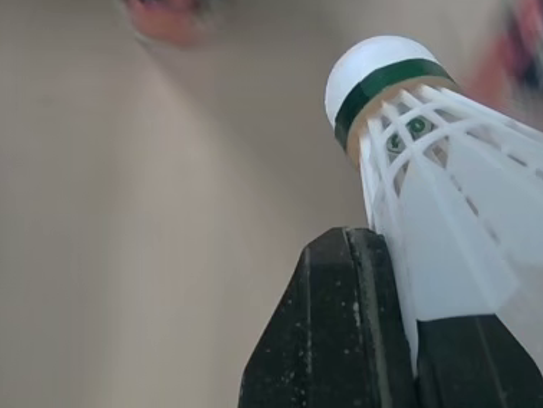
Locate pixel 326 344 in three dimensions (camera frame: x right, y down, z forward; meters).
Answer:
(0.006, 0.015, 0.062)

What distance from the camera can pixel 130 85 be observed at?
270mm

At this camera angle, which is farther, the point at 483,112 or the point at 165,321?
the point at 165,321

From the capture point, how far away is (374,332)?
0.063m

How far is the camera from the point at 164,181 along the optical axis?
245 mm

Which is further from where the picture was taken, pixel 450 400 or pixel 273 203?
pixel 273 203

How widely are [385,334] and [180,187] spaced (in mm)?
191

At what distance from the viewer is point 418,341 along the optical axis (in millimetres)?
62

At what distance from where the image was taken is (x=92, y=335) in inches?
8.07

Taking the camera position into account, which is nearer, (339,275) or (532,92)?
(339,275)

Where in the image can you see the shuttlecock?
(476, 193)

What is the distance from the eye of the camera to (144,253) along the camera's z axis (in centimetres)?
22.5

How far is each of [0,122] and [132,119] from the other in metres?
0.054

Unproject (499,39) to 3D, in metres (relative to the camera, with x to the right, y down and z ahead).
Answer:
(0.112, -0.081, 0.265)

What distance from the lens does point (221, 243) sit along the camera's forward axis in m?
0.234

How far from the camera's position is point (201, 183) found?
0.815 feet

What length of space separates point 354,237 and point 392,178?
0.015 meters

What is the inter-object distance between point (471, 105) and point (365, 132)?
0.020 meters
